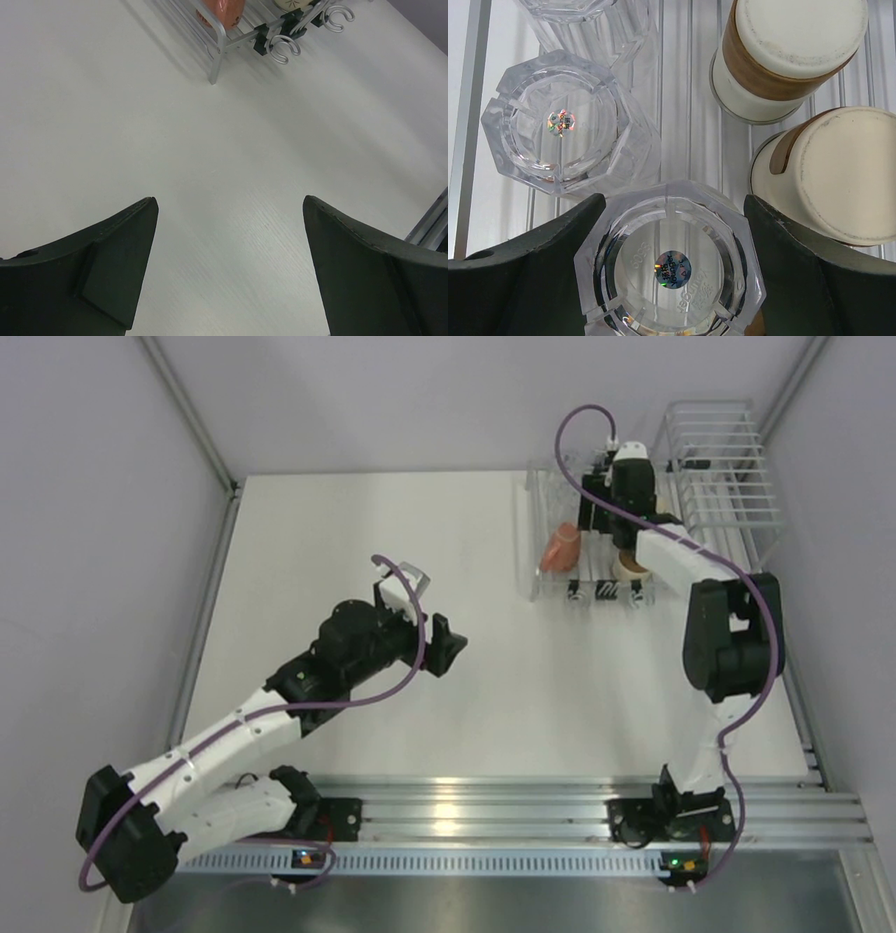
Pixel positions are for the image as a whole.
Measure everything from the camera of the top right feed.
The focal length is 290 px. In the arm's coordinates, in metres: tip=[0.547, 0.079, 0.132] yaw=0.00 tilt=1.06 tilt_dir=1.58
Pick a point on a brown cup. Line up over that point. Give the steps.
Brown cup: at (790, 49)
Where the gripper would land: (680, 207)
Offset right in the image ≈ 0.055 m
Offset up in the image ≈ 0.071 m
Image right, in the arm's axes = (cos(yaw), sin(yaw)) = (cos(0.00), sin(0.00)) = (1.000, 0.000)
Image up, in the arm's axes = (-sin(yaw), cos(yaw)) = (0.000, 1.000)
Move = offset right × image right + offset up × image up = 0.055 × (1.000, 0.000) + 0.071 × (0.000, 1.000) = (0.055, 0.071) m
Target = tip + move = (0.547, 0.079) + (0.055, 0.071) = (0.602, 0.150) m
Length of the move = √(0.055² + 0.071²) = 0.090 m
Lined up already (within 0.02 m)? 0.090 ≥ 0.02, so no
